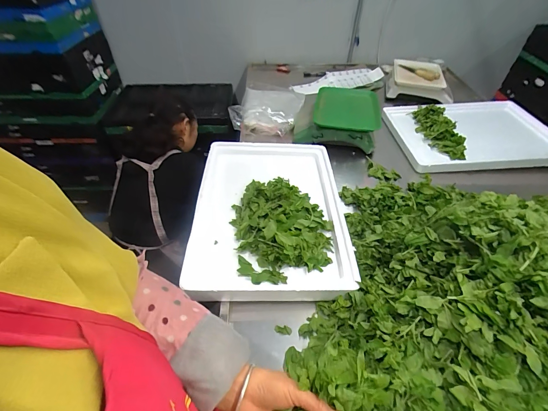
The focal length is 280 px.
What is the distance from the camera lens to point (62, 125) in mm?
1253

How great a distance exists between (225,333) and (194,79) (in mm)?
1569

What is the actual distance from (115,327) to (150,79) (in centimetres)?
206.0

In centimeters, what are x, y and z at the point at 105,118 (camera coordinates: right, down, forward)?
(-77.9, -40.1, 131.3)

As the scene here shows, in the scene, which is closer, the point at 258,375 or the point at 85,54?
the point at 258,375

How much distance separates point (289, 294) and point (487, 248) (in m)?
0.350

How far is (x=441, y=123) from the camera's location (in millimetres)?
1001

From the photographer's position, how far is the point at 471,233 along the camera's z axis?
0.463 m

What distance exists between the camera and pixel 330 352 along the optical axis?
37.7cm

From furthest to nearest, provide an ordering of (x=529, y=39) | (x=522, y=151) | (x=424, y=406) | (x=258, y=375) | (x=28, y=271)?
(x=529, y=39) > (x=522, y=151) > (x=424, y=406) > (x=258, y=375) > (x=28, y=271)

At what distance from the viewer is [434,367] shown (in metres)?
0.420

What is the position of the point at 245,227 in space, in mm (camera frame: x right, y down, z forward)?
(-68, 51, 671)

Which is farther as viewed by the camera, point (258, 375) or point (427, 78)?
point (427, 78)

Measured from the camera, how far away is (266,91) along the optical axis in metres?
1.223

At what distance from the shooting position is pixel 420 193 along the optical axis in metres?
0.778

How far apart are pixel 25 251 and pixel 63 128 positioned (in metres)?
1.390

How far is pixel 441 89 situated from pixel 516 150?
1.285 feet

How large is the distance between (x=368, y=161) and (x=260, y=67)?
0.826m

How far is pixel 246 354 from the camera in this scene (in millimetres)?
363

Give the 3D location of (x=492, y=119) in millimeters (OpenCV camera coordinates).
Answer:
(891, -348, 1159)

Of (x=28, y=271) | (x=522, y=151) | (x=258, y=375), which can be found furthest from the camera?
(x=522, y=151)

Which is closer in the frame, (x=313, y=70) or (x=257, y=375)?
(x=257, y=375)

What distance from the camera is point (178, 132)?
1.071 metres
